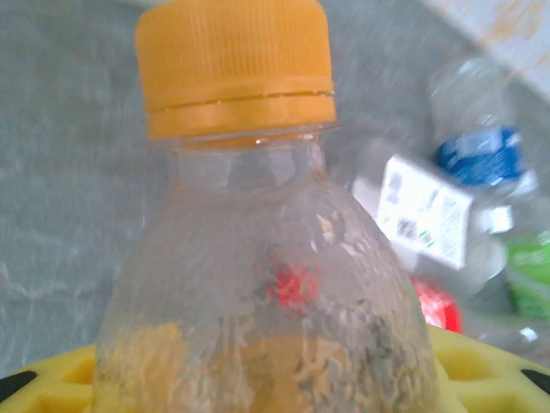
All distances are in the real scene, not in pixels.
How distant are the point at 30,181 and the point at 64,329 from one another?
9.2 cm

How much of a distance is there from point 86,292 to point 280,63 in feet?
0.655

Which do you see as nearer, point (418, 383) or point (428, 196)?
point (418, 383)

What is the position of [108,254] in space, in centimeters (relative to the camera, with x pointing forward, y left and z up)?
(21.6, 10.4, -3.0)

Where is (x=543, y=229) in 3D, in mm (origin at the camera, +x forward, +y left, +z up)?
(303, -247, -20)

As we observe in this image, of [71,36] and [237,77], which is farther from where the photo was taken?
[71,36]

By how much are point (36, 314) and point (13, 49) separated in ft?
0.558

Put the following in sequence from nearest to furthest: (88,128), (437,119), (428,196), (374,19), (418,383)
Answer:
(418,383) → (88,128) → (428,196) → (437,119) → (374,19)

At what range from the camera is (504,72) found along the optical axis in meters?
0.425

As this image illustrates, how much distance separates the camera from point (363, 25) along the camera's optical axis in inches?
13.60

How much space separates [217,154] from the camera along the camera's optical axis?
0.233 ft

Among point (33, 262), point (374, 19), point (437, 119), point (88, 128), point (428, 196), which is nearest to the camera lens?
point (33, 262)

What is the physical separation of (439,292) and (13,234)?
0.284 metres

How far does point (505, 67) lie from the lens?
42.8cm

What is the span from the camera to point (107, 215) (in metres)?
0.220

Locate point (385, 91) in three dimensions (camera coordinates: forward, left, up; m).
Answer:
(0.337, -0.115, 0.116)

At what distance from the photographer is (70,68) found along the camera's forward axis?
0.230 meters

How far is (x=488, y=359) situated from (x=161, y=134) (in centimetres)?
8.3

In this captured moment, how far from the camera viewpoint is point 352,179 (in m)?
0.241

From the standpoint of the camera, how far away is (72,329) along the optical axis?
20.0 centimetres

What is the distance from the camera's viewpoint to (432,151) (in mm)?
344

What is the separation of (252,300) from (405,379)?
0.105ft

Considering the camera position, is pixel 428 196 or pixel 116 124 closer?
pixel 116 124
